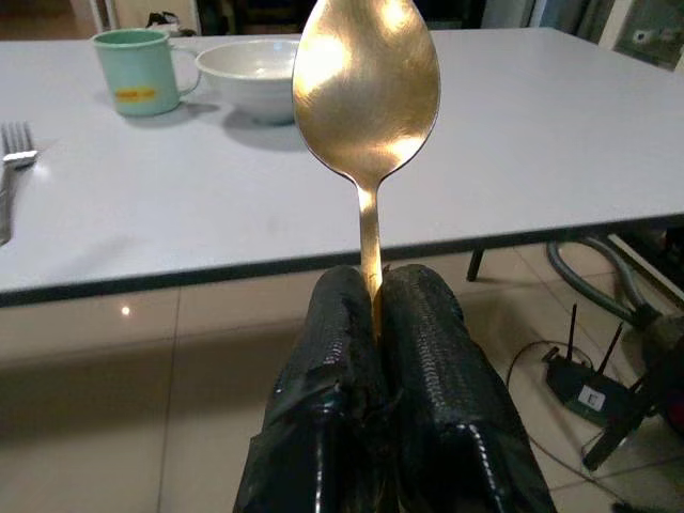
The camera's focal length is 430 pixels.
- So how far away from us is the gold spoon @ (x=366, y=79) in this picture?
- The camera is 117 millimetres from the gold spoon @ (x=366, y=79).
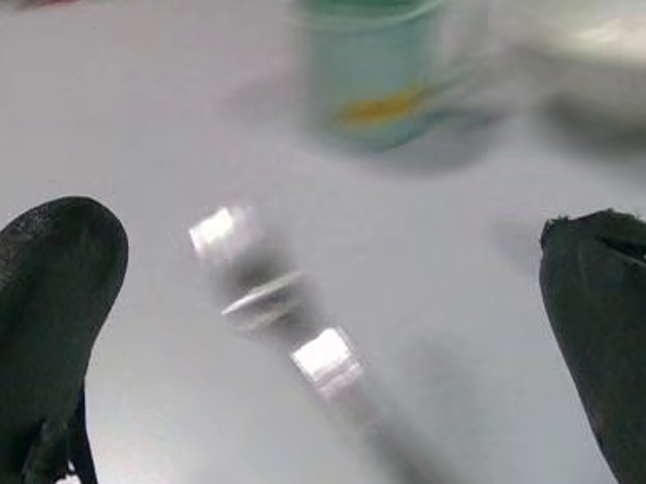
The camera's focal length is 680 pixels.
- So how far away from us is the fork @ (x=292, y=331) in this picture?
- The camera is 265 millimetres from the fork @ (x=292, y=331).
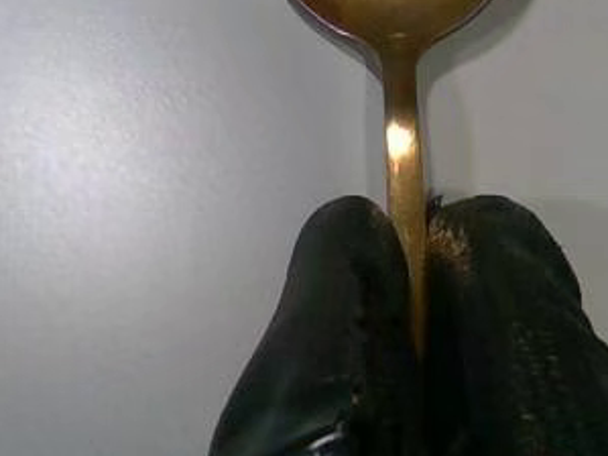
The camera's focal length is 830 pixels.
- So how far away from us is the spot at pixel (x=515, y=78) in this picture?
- The camera is 113 millimetres from the spot at pixel (x=515, y=78).
